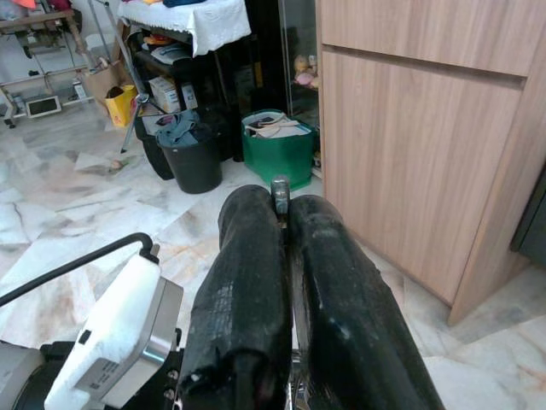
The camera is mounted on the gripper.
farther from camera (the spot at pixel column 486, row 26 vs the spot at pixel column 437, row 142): spot at pixel column 437, row 142
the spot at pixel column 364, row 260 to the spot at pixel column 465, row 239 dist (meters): 0.902
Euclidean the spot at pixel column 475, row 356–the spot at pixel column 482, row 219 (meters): 0.409
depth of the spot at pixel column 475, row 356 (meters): 0.903
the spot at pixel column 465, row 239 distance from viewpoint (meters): 0.832
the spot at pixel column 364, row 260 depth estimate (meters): 0.068
